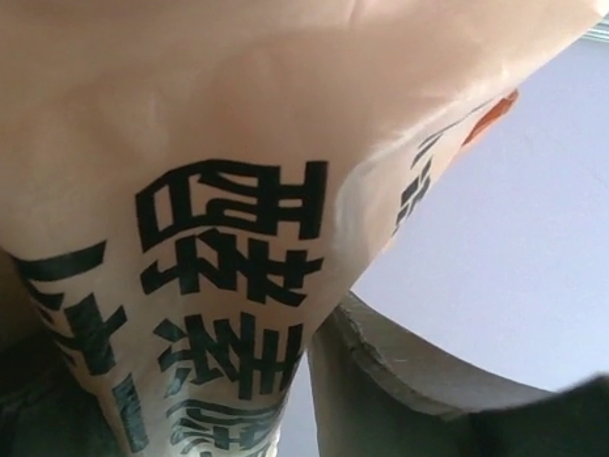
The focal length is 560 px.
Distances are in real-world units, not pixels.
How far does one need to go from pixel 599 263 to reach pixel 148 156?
0.87 meters

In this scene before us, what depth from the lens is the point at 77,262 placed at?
60 mm

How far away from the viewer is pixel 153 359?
0.08 metres

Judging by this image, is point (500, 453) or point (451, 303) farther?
point (451, 303)

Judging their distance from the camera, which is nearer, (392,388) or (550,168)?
(392,388)

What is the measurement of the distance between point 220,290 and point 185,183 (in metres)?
0.02

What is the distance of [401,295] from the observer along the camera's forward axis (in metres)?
0.81

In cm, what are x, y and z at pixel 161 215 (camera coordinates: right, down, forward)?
(-1.7, -0.2, 6.4)

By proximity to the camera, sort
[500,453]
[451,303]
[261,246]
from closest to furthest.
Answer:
[500,453] < [261,246] < [451,303]

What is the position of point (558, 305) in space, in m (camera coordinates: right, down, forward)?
(0.338, 0.103, 0.812)

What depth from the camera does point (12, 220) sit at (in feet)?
0.17

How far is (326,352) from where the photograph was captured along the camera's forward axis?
107mm

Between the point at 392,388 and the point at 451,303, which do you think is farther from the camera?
the point at 451,303

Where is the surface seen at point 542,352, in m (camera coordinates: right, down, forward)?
(0.312, 0.165, 0.801)

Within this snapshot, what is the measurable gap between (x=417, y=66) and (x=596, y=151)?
88.7cm

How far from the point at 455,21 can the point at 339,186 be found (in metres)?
0.02

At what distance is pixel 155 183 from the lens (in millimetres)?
61

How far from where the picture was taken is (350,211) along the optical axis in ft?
0.22

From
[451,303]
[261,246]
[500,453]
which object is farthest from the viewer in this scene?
[451,303]

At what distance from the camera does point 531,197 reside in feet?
2.76

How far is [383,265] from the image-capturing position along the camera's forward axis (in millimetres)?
822

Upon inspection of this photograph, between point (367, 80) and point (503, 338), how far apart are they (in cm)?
80.3

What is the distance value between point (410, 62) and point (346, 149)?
0.01 meters
